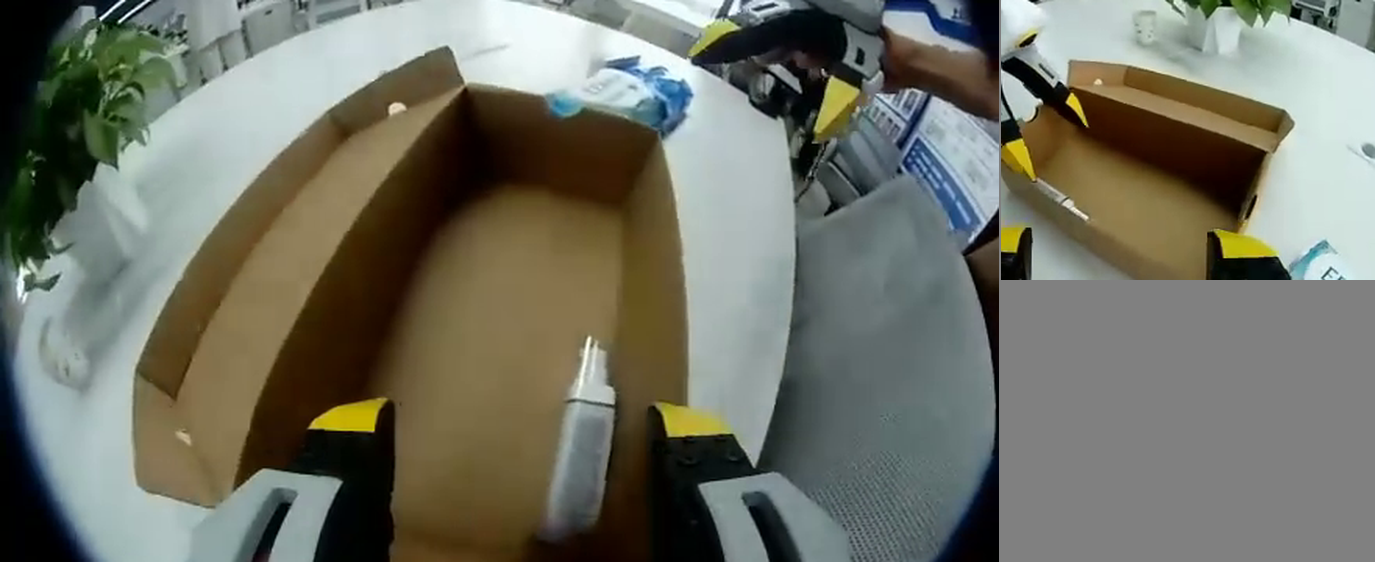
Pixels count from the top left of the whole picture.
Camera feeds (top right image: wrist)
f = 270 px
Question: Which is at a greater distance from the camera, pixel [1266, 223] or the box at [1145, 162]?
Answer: the box at [1145, 162]

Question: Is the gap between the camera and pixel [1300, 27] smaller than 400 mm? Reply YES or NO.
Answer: NO

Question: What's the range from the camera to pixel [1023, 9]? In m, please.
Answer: 0.187 m

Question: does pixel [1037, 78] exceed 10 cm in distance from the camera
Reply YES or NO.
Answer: YES

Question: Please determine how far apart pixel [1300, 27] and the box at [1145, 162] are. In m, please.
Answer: 0.861 m

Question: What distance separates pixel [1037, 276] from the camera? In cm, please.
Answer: 23.1 cm

